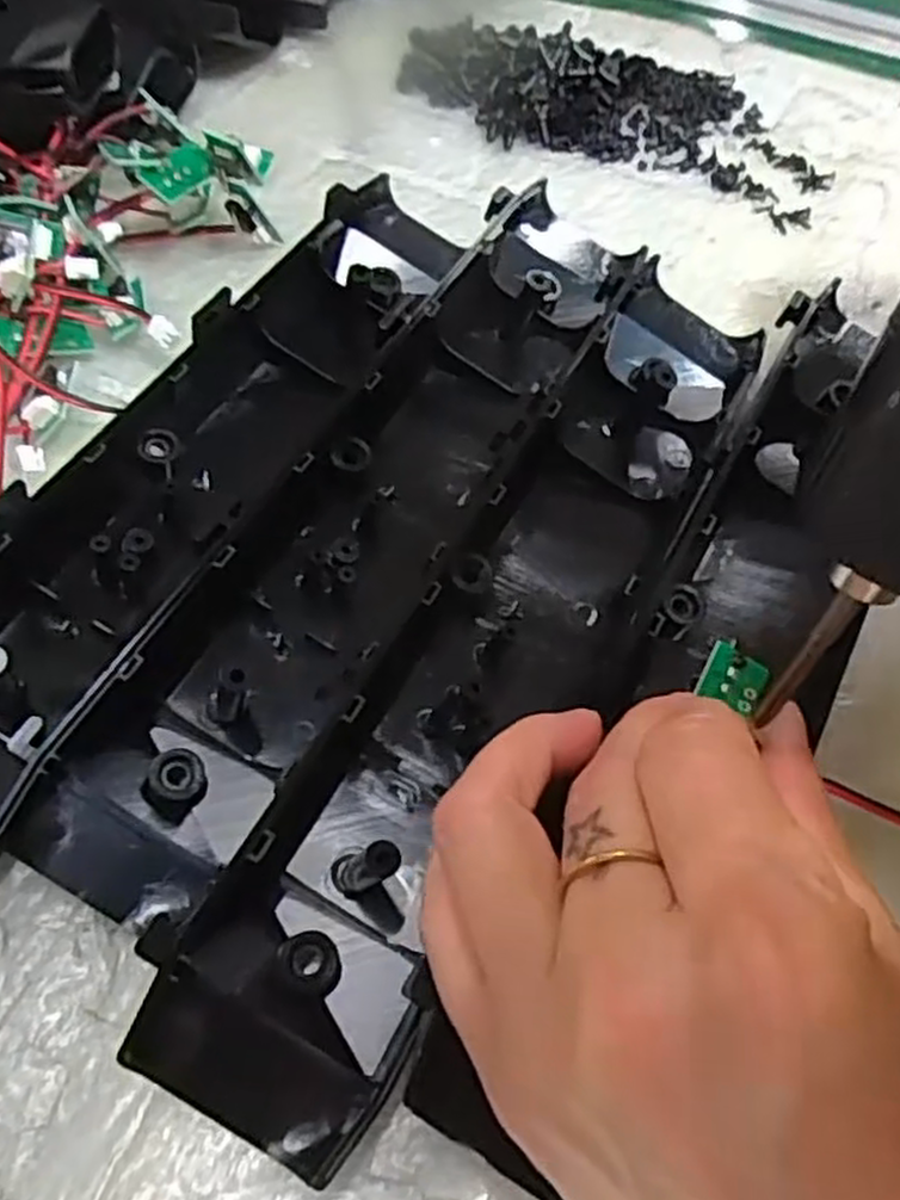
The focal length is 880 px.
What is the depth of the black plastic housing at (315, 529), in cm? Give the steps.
Endpoints: (537, 185), (50, 883)
Real span ≈ 24.3 cm
Span in the image = √((537 − 50)² + (883 − 185)²) = 851 px
Distance = focal length × real span / span in the image = 880 × 24.3 / 851 = 25.1 cm
